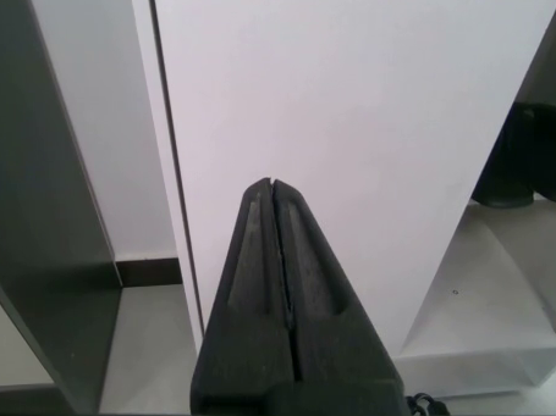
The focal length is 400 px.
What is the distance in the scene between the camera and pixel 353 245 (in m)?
0.39

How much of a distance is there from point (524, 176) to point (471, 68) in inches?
9.95

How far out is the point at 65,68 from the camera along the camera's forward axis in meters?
0.50

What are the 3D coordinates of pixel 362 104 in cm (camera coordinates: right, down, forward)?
(5.7, -7.2, 28.9)

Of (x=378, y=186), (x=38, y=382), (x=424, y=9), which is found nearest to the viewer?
(x=424, y=9)

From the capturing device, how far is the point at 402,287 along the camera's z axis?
0.45m

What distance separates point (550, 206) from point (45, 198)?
0.67 m

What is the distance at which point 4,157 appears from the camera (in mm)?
373

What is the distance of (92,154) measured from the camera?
1.913 ft

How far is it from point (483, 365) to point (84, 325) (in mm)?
576

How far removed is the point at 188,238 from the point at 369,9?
0.22 m

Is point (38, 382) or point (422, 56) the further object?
point (38, 382)

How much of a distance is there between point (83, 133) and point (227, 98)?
0.39 meters

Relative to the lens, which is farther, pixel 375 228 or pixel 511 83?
pixel 375 228

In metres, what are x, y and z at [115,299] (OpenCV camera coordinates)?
(-0.303, 0.170, 0.729)

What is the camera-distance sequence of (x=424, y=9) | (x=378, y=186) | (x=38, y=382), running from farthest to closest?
(x=38, y=382) > (x=378, y=186) > (x=424, y=9)

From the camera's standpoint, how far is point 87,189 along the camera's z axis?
1.962 feet

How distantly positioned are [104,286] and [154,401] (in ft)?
0.68

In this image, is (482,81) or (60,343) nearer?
(482,81)

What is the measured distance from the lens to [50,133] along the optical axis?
0.48 meters

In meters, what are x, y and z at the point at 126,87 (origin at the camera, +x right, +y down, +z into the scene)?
(-0.204, -0.162, 0.527)

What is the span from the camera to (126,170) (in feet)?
2.01

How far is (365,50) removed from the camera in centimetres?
26.2
